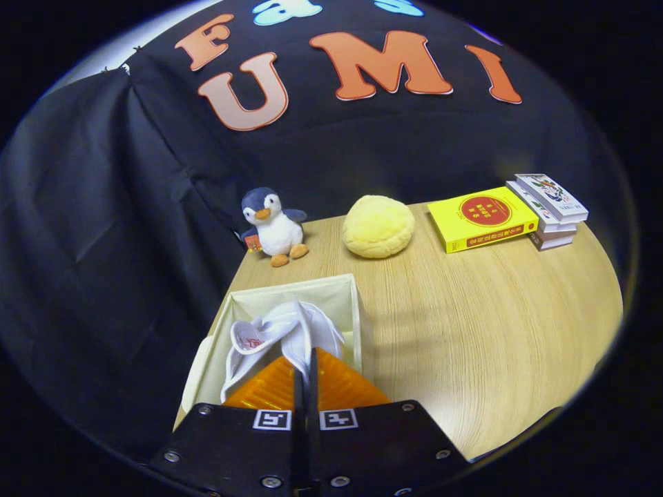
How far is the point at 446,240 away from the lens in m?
0.452

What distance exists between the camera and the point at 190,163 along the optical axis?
72.1 centimetres

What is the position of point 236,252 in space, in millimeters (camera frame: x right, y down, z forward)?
(-452, 22, 1015)

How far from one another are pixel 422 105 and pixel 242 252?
1.023 m

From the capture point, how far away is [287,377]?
10.0cm

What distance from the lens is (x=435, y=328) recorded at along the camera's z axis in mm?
345

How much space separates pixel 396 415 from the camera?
0.062 metres

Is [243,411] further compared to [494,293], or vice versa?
[494,293]

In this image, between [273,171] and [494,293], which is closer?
[494,293]

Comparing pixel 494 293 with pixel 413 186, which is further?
pixel 413 186

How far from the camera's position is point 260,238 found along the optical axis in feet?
1.853

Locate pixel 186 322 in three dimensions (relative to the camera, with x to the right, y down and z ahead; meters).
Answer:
(-0.621, 0.364, 0.784)

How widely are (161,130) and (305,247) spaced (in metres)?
0.815

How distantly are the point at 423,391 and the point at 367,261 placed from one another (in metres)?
0.342

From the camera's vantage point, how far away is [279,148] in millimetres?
674

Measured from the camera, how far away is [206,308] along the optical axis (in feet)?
3.000

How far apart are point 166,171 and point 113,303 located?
607 millimetres
